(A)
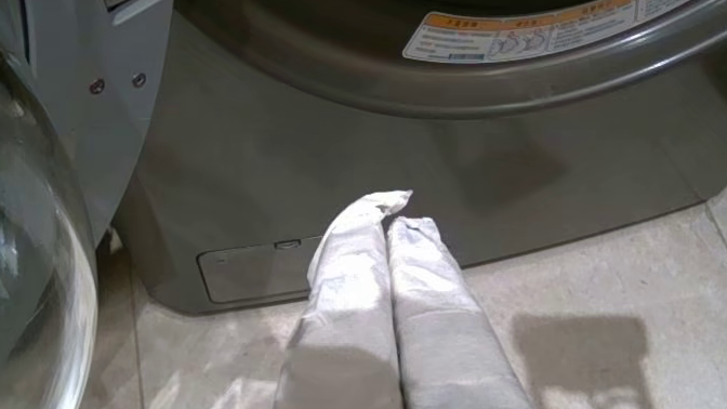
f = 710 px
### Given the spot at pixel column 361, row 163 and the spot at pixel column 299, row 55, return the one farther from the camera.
The spot at pixel column 361, row 163.

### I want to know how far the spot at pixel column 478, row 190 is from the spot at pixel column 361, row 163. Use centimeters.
Roughly 13.6 centimetres.

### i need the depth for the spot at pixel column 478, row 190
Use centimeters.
Roughly 63.3 centimetres.

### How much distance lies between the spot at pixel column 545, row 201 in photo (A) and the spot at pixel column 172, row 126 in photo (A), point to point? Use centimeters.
Roughly 38.0 centimetres.

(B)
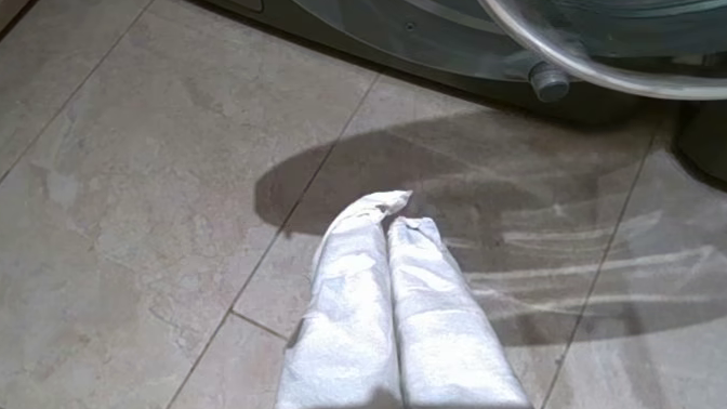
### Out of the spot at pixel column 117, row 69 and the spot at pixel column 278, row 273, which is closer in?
The spot at pixel column 278, row 273.

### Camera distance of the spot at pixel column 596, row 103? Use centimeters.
Roughly 82.4 centimetres.

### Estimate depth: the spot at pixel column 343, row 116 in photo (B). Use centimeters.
Roughly 87.2 centimetres.

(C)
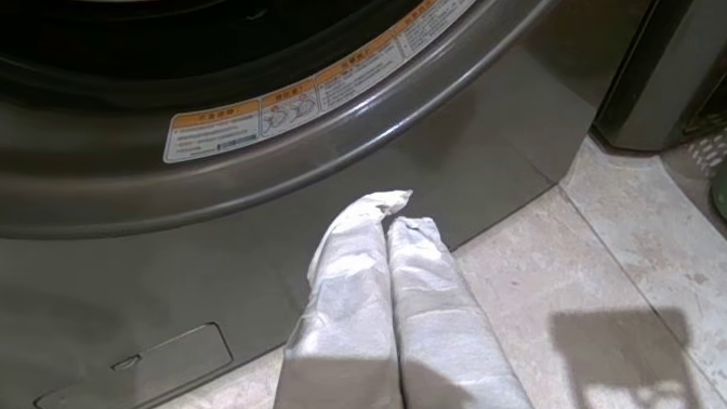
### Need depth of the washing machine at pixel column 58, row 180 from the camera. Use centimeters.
Roughly 39.5 centimetres.

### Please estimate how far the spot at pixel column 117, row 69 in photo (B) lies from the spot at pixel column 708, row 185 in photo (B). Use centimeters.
Roughly 72.2 centimetres.

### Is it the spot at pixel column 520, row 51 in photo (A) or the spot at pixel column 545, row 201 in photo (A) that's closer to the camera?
The spot at pixel column 520, row 51 in photo (A).

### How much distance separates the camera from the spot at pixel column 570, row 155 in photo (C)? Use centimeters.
Roughly 76.7 centimetres.

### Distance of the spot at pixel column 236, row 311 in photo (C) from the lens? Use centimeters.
Roughly 59.7 centimetres.

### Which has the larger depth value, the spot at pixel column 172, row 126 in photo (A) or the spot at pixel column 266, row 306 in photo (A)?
The spot at pixel column 266, row 306 in photo (A).

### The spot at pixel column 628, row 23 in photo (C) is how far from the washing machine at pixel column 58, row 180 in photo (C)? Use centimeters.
Roughly 46.4 centimetres.

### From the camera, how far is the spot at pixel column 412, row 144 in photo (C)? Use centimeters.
Roughly 55.4 centimetres.

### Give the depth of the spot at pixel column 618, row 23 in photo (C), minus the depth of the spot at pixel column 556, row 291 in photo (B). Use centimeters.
-16.0 centimetres.

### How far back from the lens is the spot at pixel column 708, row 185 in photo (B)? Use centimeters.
Roughly 82.9 centimetres.

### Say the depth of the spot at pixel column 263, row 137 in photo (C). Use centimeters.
Roughly 48.5 centimetres.

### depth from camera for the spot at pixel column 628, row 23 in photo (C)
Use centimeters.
Roughly 61.1 centimetres.

